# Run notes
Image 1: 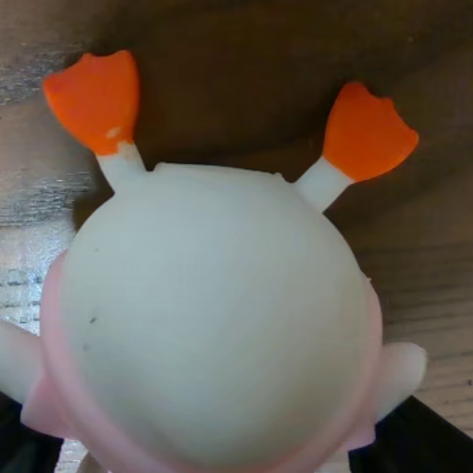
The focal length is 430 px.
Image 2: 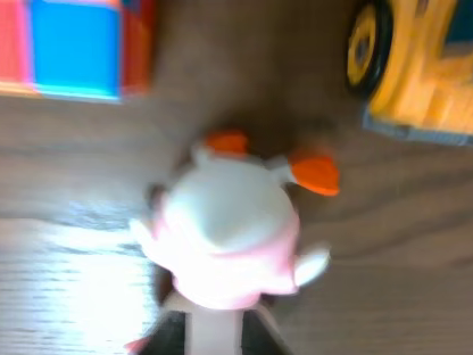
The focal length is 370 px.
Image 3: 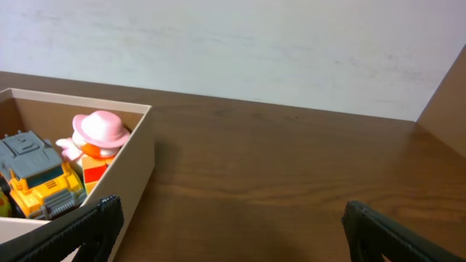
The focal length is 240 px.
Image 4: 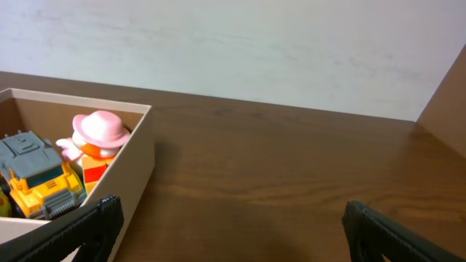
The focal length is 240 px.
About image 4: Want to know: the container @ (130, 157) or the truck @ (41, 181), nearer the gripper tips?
I'd say the container.

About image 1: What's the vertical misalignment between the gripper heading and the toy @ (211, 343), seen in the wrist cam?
Moving 3.6 cm up aligns it.

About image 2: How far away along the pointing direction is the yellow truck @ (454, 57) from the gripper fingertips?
Close to 3.1 cm.

